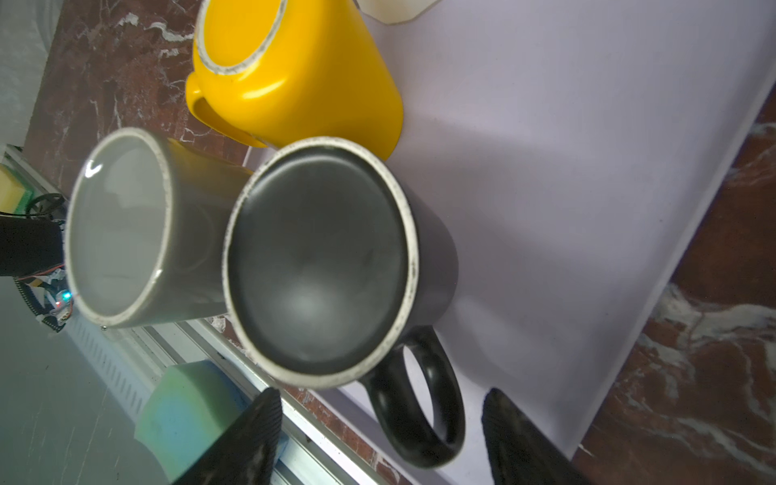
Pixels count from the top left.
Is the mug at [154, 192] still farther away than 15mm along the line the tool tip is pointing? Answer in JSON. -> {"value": true}
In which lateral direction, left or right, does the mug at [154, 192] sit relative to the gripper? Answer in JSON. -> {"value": "left"}
